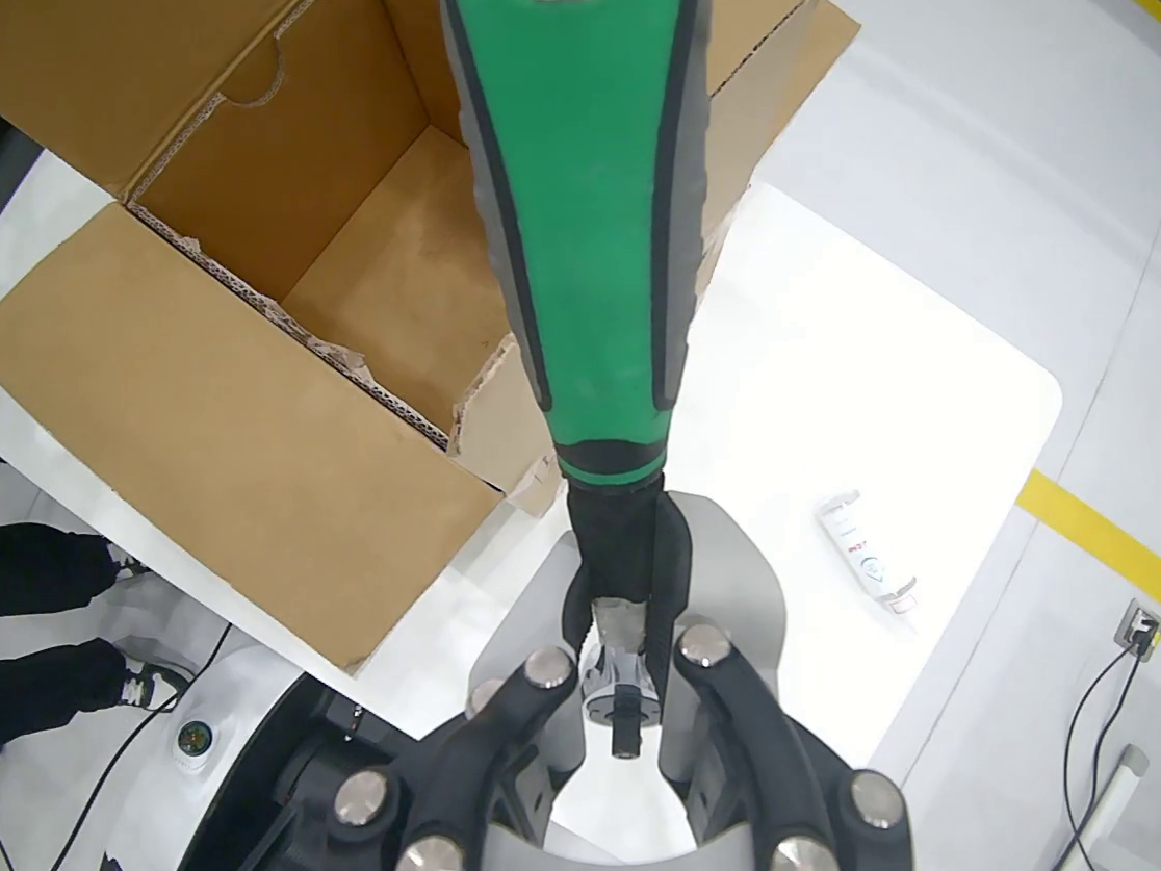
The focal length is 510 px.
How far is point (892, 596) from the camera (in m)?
0.431
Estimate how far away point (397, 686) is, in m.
0.426
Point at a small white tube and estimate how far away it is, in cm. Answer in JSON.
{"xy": [867, 558], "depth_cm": 42.3}
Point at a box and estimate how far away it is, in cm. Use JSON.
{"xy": [200, 407], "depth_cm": 26.1}
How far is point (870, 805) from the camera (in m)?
0.071
